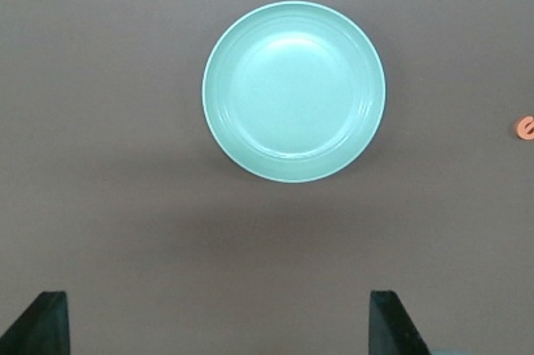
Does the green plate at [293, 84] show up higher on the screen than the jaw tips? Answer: yep
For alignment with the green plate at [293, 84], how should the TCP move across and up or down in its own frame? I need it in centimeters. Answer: 5.5 cm right and 5.4 cm up
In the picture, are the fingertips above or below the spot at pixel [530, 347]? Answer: above
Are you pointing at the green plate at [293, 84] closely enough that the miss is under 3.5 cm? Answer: nope
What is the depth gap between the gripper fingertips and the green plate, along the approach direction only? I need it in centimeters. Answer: 40.8 cm
